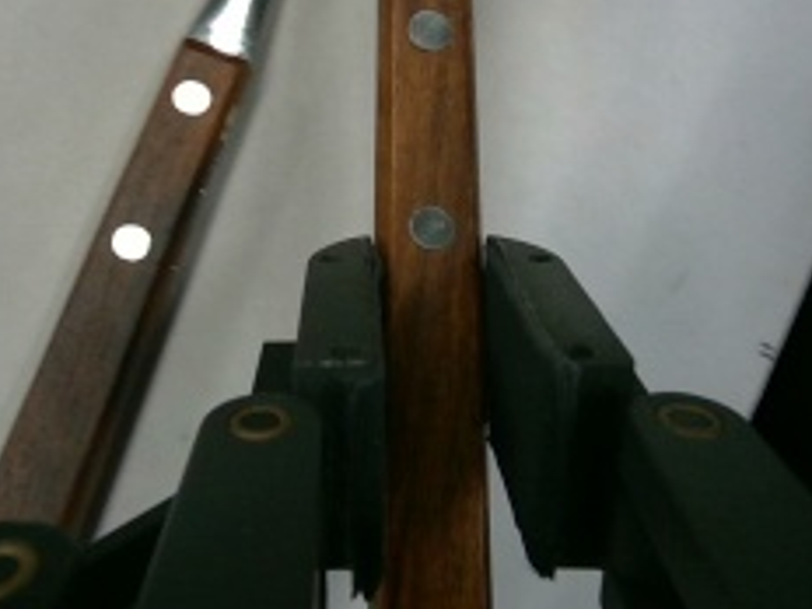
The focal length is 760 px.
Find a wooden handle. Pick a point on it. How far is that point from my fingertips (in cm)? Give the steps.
Where the fingertips would meet: pixel (431, 300), depth ≈ 11.4 cm
Wooden handle: pixel (71, 432), depth ≈ 12.1 cm
Ahead = object depth − fingertip depth = 12.1 − 11.4 = 0.7 cm
Right of the fingertips ≈ -5.7 cm
Down from the fingertips ≈ 2.2 cm
Distance = √(ahead² + right² + down²) = √(0.7² + (-5.7)² + 2.2²) = 6.1 cm
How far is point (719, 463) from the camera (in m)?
0.06
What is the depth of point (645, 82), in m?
0.15
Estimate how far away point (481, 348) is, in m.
0.09
